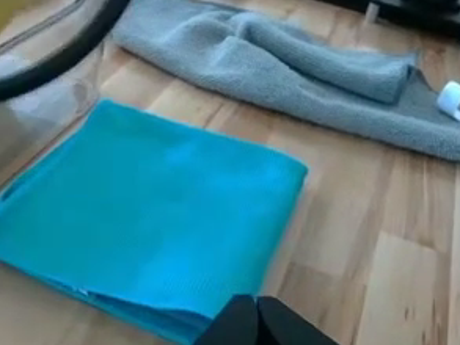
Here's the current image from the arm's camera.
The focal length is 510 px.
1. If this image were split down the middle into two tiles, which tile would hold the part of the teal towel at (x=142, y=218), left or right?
left
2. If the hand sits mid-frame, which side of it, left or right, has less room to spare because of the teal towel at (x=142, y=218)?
left
